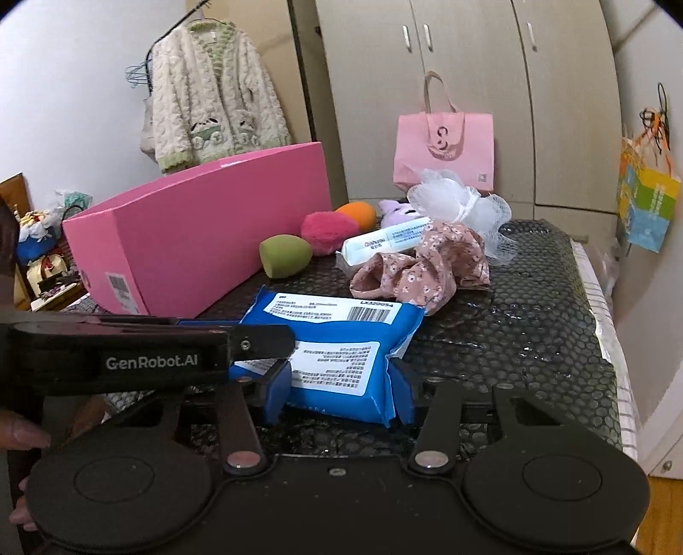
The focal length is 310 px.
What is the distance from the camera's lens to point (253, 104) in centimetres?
107.5

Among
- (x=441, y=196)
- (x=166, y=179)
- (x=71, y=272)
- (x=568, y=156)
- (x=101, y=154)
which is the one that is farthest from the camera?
(x=101, y=154)

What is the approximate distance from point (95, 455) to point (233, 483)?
33 millimetres

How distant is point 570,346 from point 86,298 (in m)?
0.518

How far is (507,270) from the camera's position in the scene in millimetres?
242

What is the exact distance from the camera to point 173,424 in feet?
0.222

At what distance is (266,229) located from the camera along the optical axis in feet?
1.042

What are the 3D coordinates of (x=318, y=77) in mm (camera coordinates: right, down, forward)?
(-81, -960, 1152)

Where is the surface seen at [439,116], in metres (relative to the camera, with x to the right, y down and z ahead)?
(0.322, -0.565, 0.841)

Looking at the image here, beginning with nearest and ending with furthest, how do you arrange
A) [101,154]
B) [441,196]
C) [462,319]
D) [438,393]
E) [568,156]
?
[438,393] → [462,319] → [441,196] → [568,156] → [101,154]

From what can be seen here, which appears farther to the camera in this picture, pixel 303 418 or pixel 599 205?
pixel 599 205

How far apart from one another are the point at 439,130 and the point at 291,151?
28.44 inches

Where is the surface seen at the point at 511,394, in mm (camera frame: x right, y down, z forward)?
(52, 29, 82)

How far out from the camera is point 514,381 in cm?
14.7

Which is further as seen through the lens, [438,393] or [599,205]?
[599,205]

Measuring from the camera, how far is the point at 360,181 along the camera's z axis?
1133 mm

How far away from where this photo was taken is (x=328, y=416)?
139 mm

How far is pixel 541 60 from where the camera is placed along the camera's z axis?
2.067 ft

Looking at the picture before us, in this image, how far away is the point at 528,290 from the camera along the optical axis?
0.209 m

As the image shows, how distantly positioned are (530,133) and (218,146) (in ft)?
3.502

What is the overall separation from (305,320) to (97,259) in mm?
203

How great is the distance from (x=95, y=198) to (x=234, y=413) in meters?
1.644

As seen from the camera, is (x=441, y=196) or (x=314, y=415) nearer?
(x=314, y=415)
